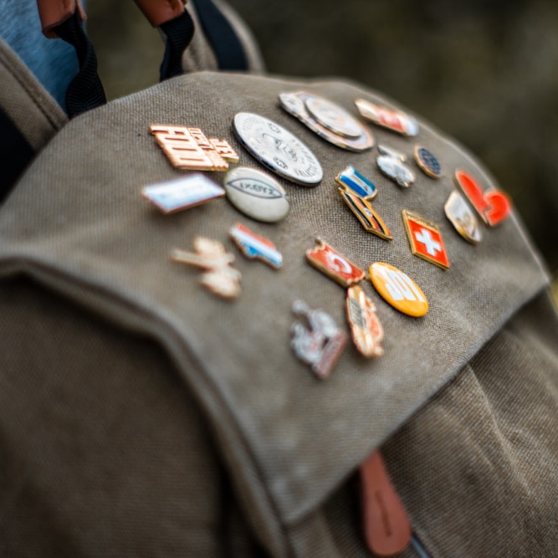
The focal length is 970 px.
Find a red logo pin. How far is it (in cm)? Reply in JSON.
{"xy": [334, 264], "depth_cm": 30.9}
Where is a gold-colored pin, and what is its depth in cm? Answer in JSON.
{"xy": [193, 148], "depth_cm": 31.1}
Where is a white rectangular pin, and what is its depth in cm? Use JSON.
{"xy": [182, 192], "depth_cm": 28.8}
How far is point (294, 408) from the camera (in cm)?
27.2
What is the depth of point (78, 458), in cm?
26.6
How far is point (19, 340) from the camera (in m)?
0.269
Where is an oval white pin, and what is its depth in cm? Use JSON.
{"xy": [256, 194], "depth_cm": 31.1}
